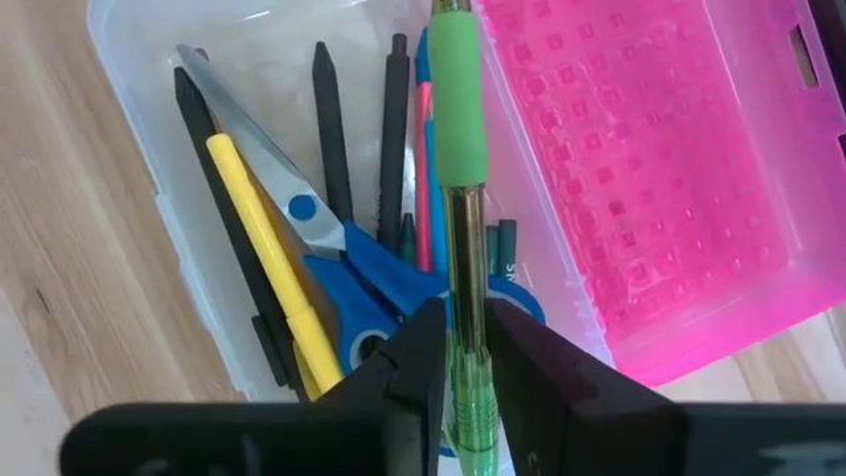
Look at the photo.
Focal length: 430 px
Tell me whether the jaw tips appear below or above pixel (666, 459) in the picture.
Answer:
above
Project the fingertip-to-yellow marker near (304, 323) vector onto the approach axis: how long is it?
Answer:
approximately 4.8 centimeters
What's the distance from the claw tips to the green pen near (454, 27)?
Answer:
approximately 6.6 centimeters
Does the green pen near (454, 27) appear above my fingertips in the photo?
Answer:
yes
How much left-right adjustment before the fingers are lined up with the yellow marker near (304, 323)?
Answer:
left: 5.6 centimeters
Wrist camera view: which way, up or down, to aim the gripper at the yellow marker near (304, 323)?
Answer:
down
